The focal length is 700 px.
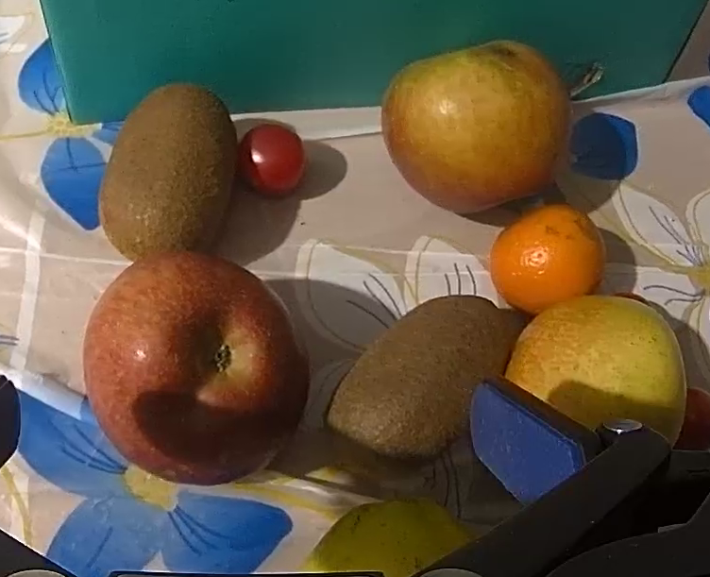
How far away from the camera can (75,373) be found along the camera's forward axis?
224mm

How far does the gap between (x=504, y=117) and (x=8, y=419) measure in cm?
17.5

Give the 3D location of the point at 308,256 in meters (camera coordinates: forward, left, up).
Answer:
(0.259, 0.017, 0.012)

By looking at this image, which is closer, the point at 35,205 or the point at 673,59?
the point at 35,205

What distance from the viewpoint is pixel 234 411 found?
0.184 m

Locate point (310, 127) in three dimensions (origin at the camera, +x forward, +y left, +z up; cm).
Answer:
(28.6, 1.8, 6.6)

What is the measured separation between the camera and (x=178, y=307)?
0.180 metres

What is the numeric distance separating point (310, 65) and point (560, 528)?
0.225 metres

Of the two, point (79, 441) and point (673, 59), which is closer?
point (79, 441)

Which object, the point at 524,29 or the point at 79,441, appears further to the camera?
the point at 524,29

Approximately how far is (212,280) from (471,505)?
0.111 metres

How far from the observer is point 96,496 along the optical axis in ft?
0.673

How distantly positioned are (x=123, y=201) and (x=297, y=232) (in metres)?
0.068

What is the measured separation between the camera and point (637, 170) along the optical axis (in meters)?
0.303

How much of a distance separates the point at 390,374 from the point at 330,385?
3.8cm

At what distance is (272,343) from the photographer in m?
0.190

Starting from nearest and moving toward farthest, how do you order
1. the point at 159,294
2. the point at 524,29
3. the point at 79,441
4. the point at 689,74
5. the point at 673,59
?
the point at 159,294, the point at 79,441, the point at 524,29, the point at 673,59, the point at 689,74

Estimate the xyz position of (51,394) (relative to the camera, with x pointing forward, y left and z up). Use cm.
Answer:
(21.6, 9.8, -3.7)

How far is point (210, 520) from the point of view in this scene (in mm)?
208

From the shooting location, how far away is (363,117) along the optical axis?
0.292m

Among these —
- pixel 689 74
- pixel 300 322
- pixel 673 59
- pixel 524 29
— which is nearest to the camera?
pixel 300 322

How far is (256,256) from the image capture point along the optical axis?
255mm

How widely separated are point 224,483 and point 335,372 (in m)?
0.058
